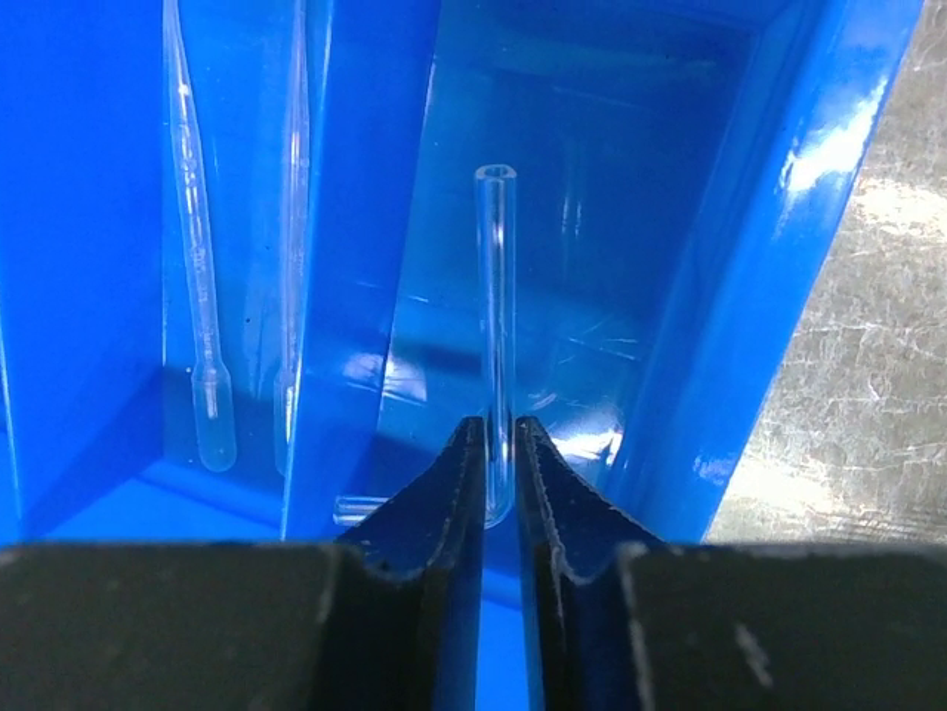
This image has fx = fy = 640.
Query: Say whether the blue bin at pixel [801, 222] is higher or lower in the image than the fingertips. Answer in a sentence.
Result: The blue bin at pixel [801, 222] is higher in the image.
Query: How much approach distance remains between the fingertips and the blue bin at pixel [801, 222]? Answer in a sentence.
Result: For the fingertips to be even with the blue bin at pixel [801, 222], the arm must advance 1.2 cm.
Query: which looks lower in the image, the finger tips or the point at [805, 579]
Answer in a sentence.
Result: In the image, the point at [805, 579] appears lower than the finger tips.
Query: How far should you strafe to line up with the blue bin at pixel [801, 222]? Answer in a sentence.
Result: For the fingers to line up with the blue bin at pixel [801, 222], the hand should shift 5.6 cm right.
